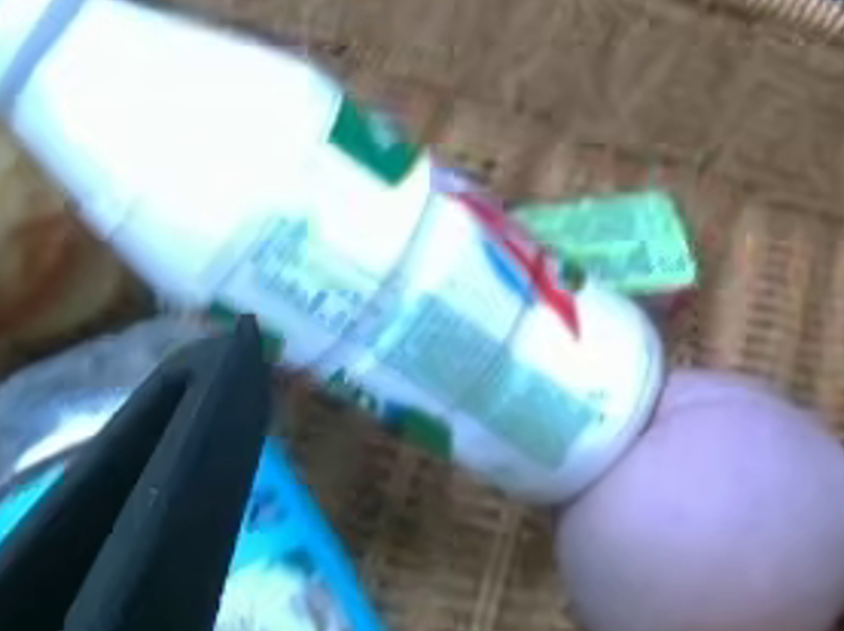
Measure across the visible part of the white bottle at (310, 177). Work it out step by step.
Real size ≈ 4.0 cm
Edges: (236, 309), (355, 100)
Size in pixels = √((355 − 236)² + (309 − 100)²) = 241 px
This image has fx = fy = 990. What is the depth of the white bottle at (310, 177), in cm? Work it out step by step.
Depth = focal length × real size / size in pixels = 990 × 4.0 / 241 = 16.4 cm
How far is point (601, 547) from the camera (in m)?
0.19
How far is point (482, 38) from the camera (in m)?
0.27
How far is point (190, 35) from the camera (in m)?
0.15
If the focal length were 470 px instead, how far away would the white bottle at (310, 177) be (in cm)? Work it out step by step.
Depth = focal length × real size / size in pixels = 470 × 4.0 / 241 = 7.8 cm
